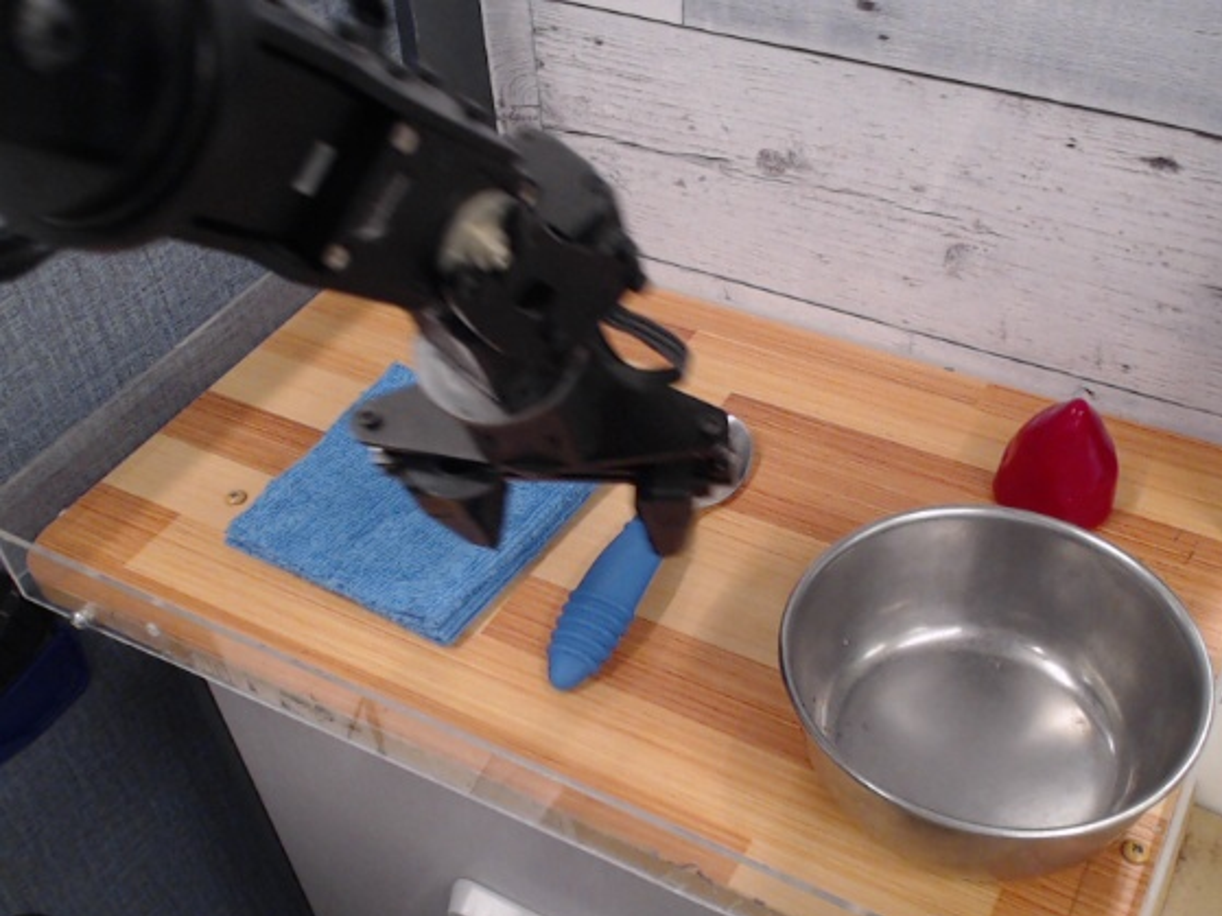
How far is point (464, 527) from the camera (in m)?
0.390
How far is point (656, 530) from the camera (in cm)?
37.8
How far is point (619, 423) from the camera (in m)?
0.348
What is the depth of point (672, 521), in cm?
37.0
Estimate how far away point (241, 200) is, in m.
0.196
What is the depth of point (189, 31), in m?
0.162
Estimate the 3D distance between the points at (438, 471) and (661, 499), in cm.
6.2
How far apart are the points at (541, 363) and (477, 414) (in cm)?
2.8
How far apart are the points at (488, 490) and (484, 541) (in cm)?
1.6
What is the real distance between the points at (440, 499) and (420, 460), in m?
0.012
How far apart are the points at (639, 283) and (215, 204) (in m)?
0.116
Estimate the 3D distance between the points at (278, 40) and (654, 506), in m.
0.189
